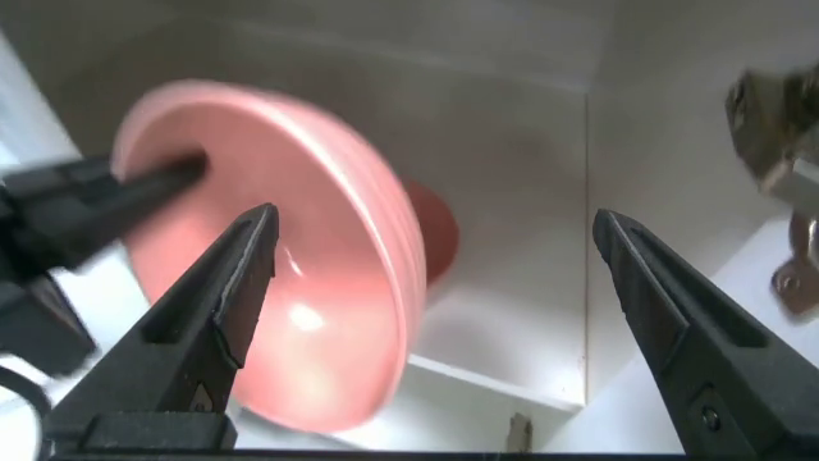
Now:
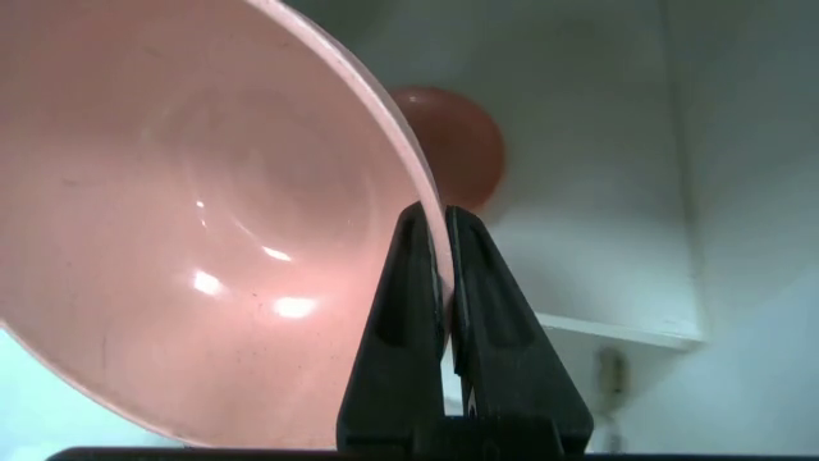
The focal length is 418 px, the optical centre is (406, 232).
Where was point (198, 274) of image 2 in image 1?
hidden
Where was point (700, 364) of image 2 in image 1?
[579, 423]
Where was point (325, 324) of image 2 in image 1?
[321, 345]
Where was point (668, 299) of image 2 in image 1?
[564, 371]
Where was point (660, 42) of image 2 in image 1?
[587, 172]
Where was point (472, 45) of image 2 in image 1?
[445, 142]
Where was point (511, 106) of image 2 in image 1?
[468, 199]
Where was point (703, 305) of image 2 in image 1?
[587, 379]
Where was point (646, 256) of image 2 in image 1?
[553, 336]
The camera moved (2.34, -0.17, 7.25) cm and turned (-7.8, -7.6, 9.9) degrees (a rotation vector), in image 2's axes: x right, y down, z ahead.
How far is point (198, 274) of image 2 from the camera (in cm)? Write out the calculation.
In image 1: hidden, so can't triangulate
Estimated depth ~ 16.6 cm
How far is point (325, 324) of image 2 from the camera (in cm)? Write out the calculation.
In image 1: (321, 345)
Lens distortion: small
With the camera's turn undone = (321, 345) rotated by (7.8, 7.6, -9.9) degrees = (394, 292)
Shift in x = 394 - 325 = 69 px
Pixels from centre = 394 - 406 = -12 px
Depth = (focal length * move right - pixels from centre * move ahead) / shift = (418 * 2.34 - (-12) * 7.25) / 69 = (978.12 - (-87)) / 69 = 1065.12 / 69 = 15.4 cm
